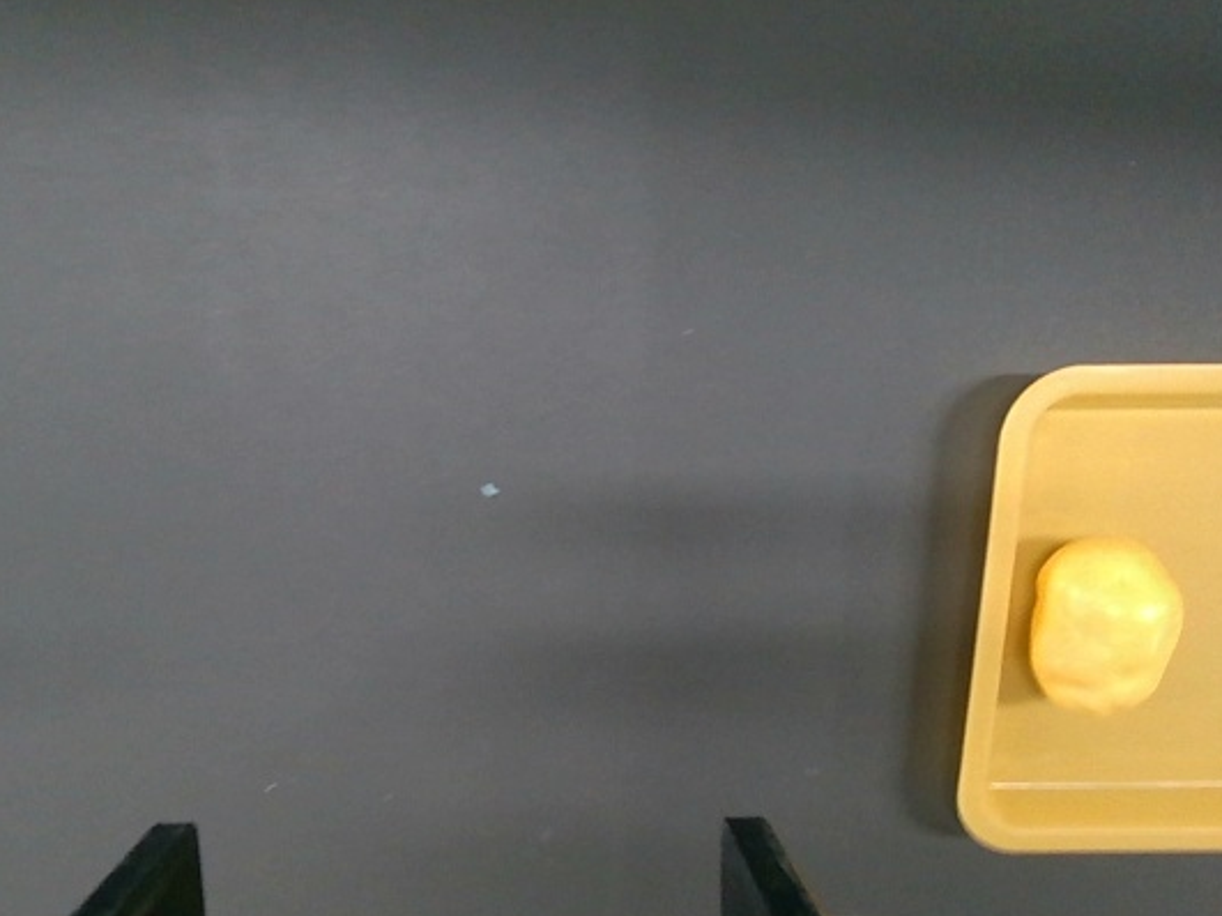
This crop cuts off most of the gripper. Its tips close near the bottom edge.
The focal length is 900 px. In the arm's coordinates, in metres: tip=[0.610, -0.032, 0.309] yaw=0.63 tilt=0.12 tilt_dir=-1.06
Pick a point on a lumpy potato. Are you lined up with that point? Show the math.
Lumpy potato: at (1108, 622)
Going straight down, the gripper lands at: (509, 537)
Error right in the image ≈ 0.294 m
Error up in the image ≈ -0.037 m
Image right, in the arm's axes = (cos(yaw), sin(yaw)) = (cos(0.63), sin(0.63)) = (0.808, 0.589)
Image up, in the arm's axes = (-sin(yaw), cos(yaw)) = (-0.589, 0.808)
Move = error right × image right + error up × image up = 0.294 × (0.808, 0.589) + (-0.037) × (-0.589, 0.808) = (0.259, 0.143) m
Target = tip + move = (0.610, -0.032) + (0.259, 0.143) = (0.869, 0.111) m
Distance to move = √(0.259² + 0.143²) = 0.296 m
Lined up (within 0.02 m)? 0.296 ≥ 0.02, so no
